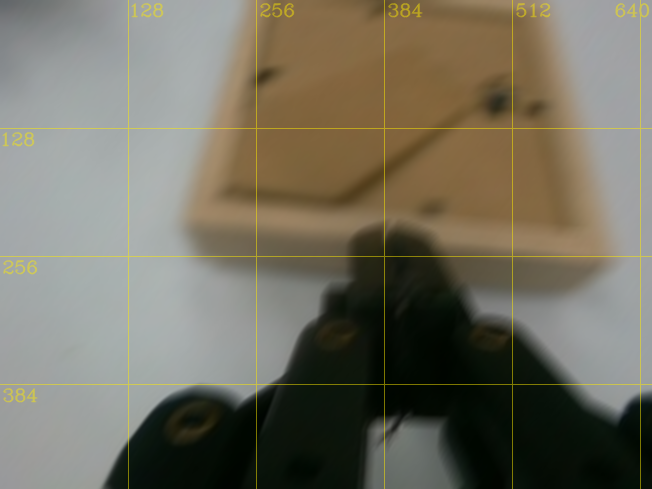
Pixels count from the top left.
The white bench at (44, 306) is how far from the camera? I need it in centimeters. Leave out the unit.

14.0

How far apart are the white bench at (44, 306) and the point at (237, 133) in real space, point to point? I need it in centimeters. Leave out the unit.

8.0

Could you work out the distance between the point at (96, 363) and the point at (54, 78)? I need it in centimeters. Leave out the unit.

12.7

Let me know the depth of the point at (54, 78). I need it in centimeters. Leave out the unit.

18.8

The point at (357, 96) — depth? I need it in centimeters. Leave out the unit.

14.8

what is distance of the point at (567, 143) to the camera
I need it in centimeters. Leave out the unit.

14.7

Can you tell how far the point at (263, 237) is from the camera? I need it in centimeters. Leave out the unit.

12.7

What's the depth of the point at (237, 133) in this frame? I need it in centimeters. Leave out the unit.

13.8

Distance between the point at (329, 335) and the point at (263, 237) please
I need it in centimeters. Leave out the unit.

6.0

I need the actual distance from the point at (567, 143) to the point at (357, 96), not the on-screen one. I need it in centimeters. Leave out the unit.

7.3

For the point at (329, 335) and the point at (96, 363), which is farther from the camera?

point at (96, 363)

